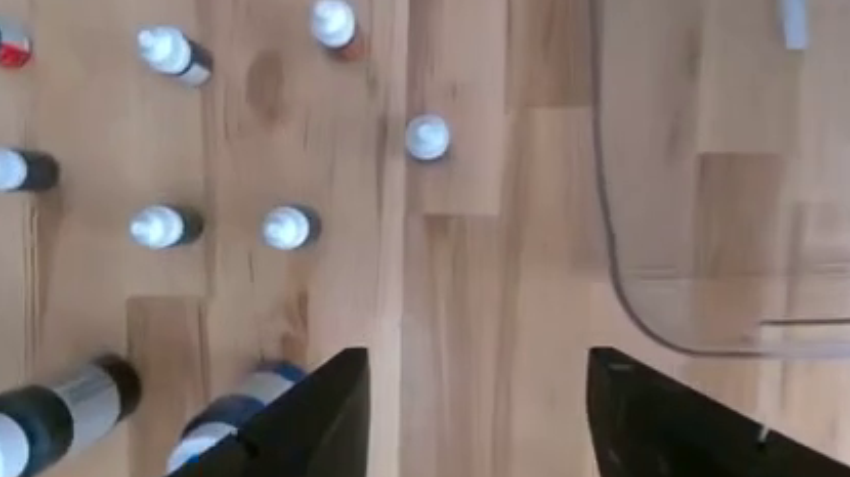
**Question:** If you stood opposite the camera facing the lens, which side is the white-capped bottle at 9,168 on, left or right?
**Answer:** right

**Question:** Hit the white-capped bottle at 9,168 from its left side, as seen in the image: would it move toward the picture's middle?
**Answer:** yes

